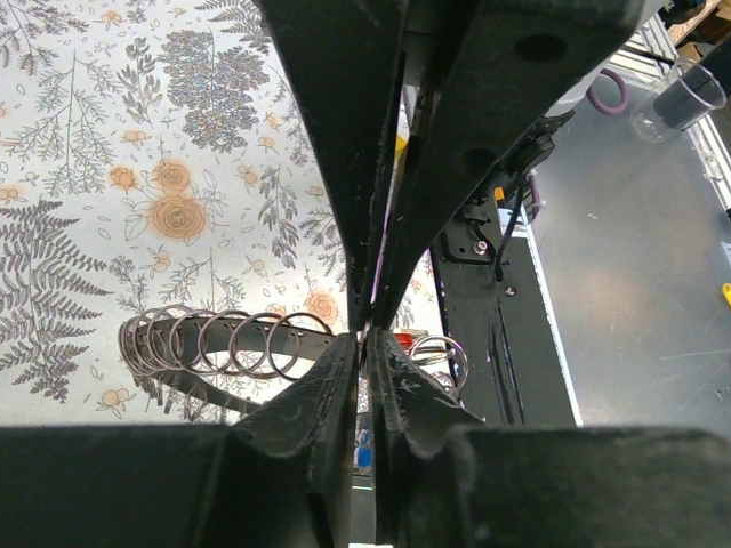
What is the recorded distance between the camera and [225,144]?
0.46 metres

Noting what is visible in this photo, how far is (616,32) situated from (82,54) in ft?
1.67

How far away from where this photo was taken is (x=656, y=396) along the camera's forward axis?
19.91 inches

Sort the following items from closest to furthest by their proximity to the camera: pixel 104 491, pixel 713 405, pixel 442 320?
pixel 104 491 → pixel 442 320 → pixel 713 405

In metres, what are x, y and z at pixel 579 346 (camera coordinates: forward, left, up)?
(0.499, -0.219, -0.074)

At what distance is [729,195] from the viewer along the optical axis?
73.9 centimetres

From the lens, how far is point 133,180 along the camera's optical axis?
410 mm

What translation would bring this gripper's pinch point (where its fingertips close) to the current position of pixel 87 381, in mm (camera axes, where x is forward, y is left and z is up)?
(184, 188, -53)

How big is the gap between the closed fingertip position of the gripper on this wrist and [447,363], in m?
0.30

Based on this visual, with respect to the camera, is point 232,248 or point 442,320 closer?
point 232,248

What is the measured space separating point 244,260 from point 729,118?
335.6 cm

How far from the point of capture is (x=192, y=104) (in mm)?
465

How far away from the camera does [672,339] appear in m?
0.55

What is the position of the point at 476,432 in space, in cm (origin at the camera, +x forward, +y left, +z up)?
(3.3, -0.7, -1.1)

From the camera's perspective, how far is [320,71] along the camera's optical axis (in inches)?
3.16

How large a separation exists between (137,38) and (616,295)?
0.57 m

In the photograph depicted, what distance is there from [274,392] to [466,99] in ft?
1.08

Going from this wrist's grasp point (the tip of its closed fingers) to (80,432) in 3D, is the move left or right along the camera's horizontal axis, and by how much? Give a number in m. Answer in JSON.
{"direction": "left", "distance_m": 0.018}

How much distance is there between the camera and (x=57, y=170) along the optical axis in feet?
1.28

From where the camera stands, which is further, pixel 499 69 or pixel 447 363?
pixel 447 363

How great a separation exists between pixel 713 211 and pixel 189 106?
0.71 meters

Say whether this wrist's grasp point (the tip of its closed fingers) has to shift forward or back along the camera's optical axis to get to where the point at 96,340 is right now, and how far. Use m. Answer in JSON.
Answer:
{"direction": "forward", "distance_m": 0.197}

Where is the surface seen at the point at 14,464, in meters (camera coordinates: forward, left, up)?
(0.032, 0.023, -0.012)

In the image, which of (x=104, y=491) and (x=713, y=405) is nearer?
(x=104, y=491)

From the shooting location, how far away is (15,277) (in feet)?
1.13

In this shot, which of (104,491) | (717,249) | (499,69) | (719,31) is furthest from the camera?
(719,31)

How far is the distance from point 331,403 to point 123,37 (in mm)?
511
